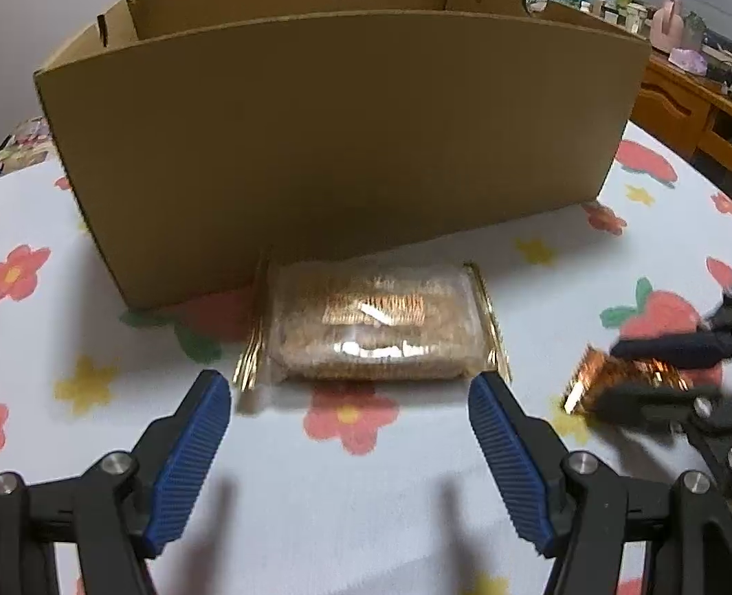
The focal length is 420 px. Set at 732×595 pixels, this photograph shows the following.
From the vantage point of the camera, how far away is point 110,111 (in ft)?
0.37

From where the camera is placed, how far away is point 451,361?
160 mm

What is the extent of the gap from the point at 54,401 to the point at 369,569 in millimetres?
150

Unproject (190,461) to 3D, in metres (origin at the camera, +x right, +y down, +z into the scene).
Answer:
(-0.039, 0.038, 0.085)

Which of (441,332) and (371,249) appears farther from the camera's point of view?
(371,249)

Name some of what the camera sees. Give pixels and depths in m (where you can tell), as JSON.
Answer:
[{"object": "glossy clear plastic cracker packet", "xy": [372, 319]}, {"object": "flowered counter", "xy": [355, 498], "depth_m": 0.138}, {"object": "matt brown corrugated cardboard box", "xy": [342, 133], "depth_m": 0.157}]

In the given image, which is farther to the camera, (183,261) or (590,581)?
(183,261)

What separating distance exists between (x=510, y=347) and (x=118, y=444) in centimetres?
17.4

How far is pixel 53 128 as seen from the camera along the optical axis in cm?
10.7

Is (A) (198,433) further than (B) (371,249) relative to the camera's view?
No

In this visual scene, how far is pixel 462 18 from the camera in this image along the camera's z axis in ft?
0.43

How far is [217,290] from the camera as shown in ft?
0.65

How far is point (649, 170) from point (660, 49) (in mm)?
1410

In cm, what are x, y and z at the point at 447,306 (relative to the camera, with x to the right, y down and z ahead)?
(3.3, 0.4, 17.2)

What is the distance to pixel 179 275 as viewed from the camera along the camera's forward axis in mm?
181

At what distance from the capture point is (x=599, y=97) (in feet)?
0.63

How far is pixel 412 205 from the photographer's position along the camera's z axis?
0.20 m

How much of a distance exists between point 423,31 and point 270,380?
14.7 cm
